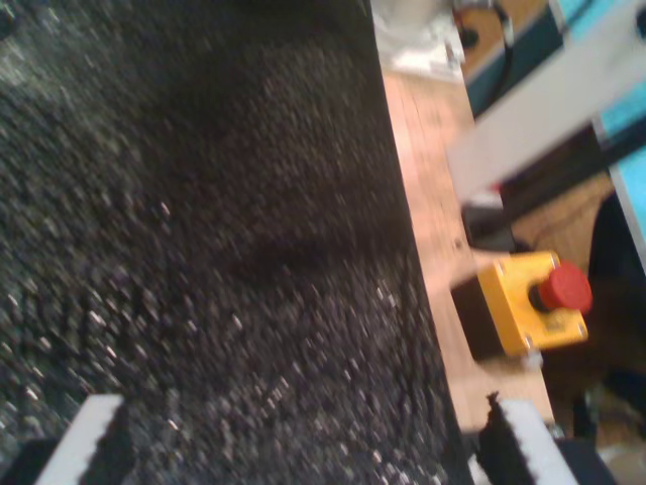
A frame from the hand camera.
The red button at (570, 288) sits four hundred forty-two millimetres from the camera.
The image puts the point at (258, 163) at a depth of three hundred seventy-eight millimetres.
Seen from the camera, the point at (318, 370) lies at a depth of three hundred twenty-one millimetres.
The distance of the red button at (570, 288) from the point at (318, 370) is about two hundred nineteen millimetres.
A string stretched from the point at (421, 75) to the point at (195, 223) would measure three hundred forty-nine millimetres.
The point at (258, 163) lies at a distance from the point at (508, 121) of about two hundred thirty-three millimetres.
